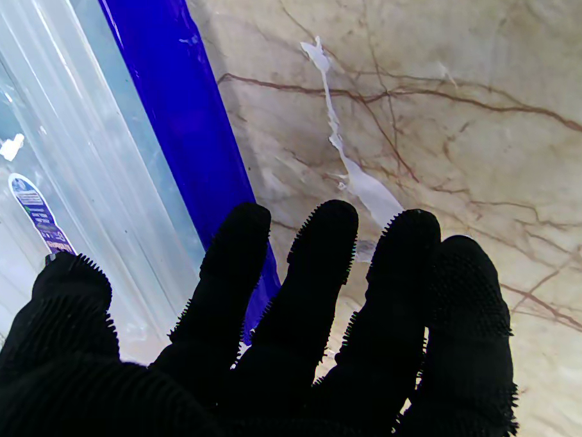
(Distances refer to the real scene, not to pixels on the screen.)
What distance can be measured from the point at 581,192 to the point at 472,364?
0.061 m

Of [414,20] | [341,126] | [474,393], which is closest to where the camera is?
[474,393]

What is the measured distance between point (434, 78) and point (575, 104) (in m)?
0.035

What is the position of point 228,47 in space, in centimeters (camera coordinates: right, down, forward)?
(-2.6, -6.9, 14.1)

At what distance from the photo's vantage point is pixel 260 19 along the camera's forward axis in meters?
0.130

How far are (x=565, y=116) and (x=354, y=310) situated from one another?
0.377 ft

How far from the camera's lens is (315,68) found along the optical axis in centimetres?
13.0

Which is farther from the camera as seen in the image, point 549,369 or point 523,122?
point 549,369

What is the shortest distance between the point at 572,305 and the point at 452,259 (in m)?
0.062

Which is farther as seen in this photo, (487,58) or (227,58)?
(227,58)

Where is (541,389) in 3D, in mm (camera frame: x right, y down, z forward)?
(99, 69, 153)

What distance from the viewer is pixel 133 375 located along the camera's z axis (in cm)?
5.7

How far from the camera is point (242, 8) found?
130mm

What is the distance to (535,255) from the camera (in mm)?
127

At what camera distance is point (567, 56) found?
98mm

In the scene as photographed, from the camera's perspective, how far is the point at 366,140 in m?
0.135

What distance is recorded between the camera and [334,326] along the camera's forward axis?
198 mm

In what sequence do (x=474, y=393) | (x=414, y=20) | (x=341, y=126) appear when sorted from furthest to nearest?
1. (x=341, y=126)
2. (x=414, y=20)
3. (x=474, y=393)

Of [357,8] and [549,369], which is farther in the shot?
[549,369]

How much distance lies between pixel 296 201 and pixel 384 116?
5.5 cm

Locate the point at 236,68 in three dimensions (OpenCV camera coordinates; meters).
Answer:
(-0.023, -0.061, 0.145)

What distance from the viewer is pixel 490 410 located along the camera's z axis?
8.7 centimetres

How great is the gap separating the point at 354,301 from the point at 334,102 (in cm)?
9.7
